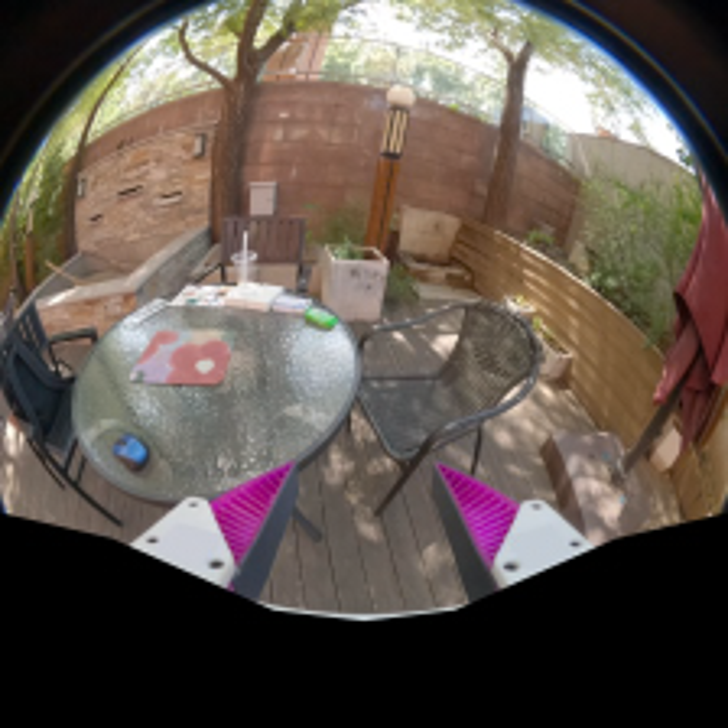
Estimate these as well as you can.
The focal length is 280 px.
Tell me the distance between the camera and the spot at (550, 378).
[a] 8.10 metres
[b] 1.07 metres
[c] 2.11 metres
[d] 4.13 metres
c
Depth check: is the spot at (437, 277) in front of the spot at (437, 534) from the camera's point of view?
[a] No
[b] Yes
a
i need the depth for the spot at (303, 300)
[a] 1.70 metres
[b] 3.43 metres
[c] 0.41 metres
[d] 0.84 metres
d
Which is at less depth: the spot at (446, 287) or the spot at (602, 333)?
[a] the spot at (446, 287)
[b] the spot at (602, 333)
b
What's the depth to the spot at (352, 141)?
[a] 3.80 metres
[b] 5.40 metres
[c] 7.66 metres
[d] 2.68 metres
d
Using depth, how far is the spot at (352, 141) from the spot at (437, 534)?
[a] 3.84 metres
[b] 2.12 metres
a
